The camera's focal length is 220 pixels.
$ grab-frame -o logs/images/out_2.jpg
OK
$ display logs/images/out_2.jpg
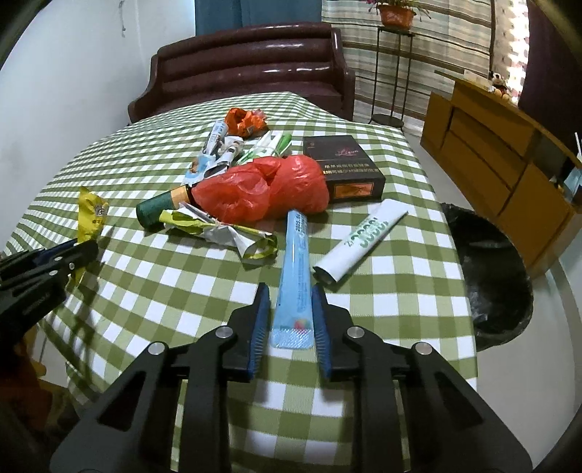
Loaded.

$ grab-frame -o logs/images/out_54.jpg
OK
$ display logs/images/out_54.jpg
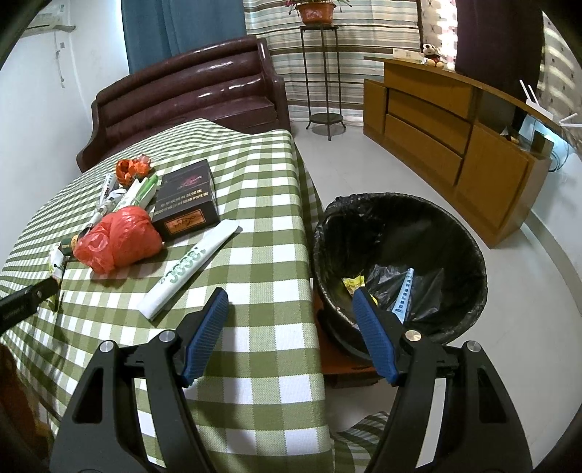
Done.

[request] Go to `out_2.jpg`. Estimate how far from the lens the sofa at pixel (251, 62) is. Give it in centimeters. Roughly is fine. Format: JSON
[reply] {"answer_cm": 159}
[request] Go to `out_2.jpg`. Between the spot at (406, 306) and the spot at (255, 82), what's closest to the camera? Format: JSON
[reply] {"answer": "spot at (406, 306)"}
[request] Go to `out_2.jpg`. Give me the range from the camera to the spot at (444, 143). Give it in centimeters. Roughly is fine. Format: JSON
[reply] {"answer_cm": 120}
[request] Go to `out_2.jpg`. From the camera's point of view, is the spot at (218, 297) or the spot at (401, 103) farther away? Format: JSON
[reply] {"answer": "spot at (401, 103)"}
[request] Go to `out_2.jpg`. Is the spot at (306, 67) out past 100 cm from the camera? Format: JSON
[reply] {"answer": true}
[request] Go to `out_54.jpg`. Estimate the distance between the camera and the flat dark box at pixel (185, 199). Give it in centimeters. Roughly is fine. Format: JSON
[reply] {"answer_cm": 17}
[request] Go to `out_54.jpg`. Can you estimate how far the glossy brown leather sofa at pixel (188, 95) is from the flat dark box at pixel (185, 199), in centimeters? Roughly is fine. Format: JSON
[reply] {"answer_cm": 208}
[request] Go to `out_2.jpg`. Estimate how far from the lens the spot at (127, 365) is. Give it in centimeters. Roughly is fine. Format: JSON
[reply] {"answer_cm": 9}
